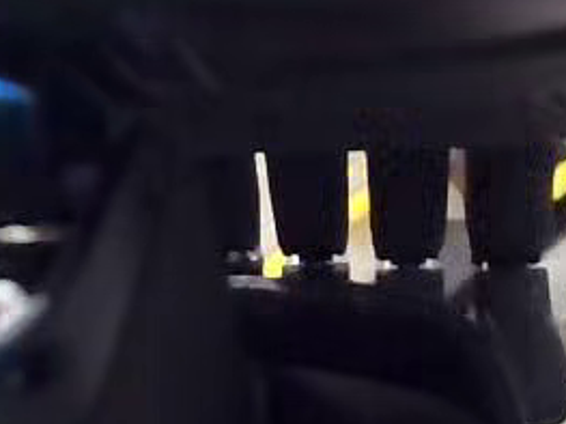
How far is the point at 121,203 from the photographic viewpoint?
0.182 ft

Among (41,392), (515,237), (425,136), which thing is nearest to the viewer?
(41,392)

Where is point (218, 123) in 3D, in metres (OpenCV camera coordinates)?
(-0.006, -0.008, 0.063)

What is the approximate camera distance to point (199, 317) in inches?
2.57

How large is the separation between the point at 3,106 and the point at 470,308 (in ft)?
0.261

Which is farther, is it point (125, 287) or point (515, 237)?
point (515, 237)

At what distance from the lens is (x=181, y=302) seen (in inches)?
2.46

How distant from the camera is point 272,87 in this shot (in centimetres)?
6.0

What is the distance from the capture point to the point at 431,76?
0.059m

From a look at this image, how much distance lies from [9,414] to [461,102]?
0.157 feet

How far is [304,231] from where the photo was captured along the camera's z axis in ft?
0.412

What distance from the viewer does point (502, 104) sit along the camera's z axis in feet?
0.210

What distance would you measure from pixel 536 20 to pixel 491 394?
2.00 inches

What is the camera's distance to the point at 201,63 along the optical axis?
57mm

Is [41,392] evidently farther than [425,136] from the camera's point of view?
No

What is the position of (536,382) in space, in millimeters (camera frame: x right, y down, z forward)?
(41, 27, 102)

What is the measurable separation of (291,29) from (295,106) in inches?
0.39

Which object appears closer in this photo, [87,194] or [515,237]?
[87,194]

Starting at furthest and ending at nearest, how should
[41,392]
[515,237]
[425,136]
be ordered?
[515,237] → [425,136] → [41,392]

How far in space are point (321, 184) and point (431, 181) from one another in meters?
0.021

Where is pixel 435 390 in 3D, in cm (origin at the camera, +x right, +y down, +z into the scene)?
(2.1, 2.5, 8.8)

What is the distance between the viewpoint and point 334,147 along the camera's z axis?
2.76 inches
